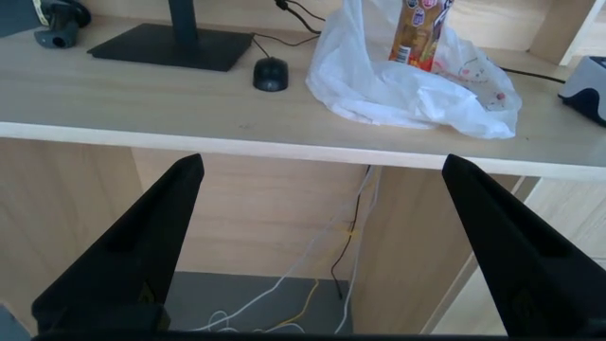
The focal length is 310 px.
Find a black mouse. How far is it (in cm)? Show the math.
Position in the image: (270, 80)
Edges: (254, 74), (288, 74)
Apparent size = 288 - 254 = 34 px
Real size ~ 4.8 cm
Distance from the camera = focal length * real size / apparent size = 310 * 4.8 / 34 = 43.8 cm
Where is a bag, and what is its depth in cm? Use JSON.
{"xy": [375, 90], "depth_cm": 36.0}
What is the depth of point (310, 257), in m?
1.148
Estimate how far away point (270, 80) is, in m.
0.425
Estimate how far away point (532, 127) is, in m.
0.403
